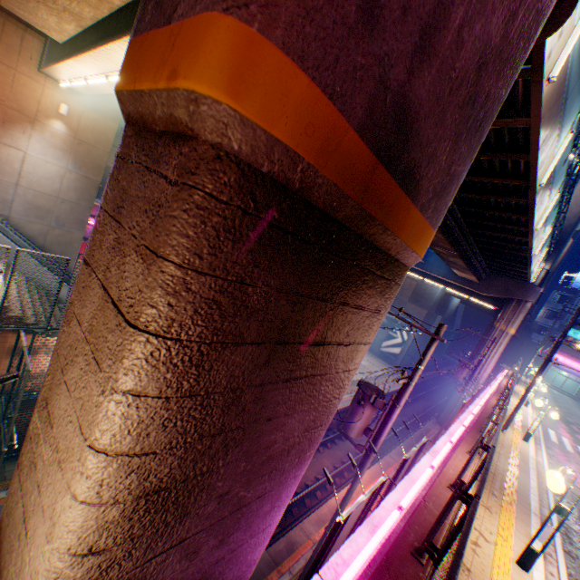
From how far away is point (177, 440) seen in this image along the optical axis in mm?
1931

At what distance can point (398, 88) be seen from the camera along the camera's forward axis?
186 centimetres

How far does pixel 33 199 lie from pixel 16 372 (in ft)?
43.8

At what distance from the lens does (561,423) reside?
23.4 meters

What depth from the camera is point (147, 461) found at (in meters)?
1.84

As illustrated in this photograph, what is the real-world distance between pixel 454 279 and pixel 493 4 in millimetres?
30334

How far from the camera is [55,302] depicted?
28.3ft

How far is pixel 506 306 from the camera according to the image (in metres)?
26.2

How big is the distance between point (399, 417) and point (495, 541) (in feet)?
79.2

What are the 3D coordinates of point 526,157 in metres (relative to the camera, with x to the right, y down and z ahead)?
(6.97, -3.91, 8.53)

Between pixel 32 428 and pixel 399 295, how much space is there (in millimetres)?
43488

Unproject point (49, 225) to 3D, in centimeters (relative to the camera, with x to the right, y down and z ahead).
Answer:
(-1213, -327, 1462)

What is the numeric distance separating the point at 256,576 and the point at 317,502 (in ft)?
21.1

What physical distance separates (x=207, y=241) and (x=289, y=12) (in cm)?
108

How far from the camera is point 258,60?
128cm

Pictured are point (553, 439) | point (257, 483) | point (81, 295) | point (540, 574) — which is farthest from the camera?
point (553, 439)

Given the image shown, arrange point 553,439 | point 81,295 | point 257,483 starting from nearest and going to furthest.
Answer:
point 81,295, point 257,483, point 553,439

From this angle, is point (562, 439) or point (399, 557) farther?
point (562, 439)

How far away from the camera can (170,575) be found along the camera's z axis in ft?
8.61

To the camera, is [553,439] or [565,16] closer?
[565,16]

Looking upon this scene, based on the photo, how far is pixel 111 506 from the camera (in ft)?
5.99

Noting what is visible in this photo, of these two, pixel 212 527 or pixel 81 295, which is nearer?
pixel 81 295

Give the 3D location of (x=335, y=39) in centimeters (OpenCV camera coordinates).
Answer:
(22, -122, 142)
